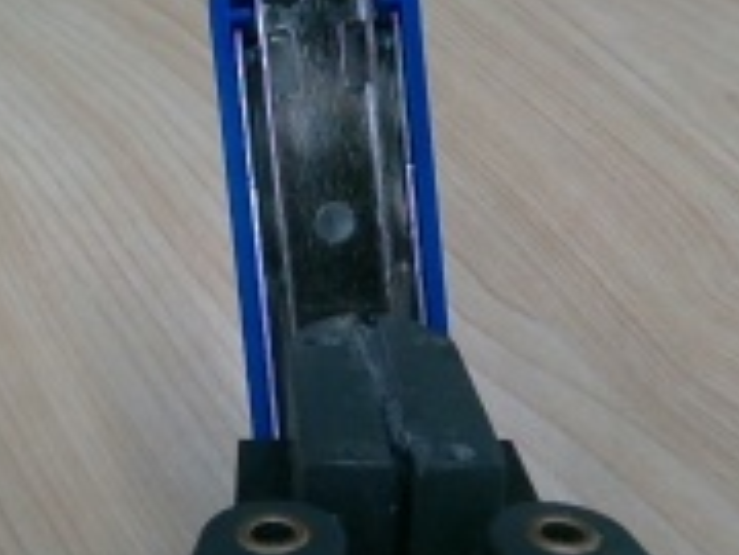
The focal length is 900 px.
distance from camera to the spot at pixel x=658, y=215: 226 mm
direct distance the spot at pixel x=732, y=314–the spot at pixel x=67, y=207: 165 mm
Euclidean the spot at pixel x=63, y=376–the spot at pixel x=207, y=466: 42 mm
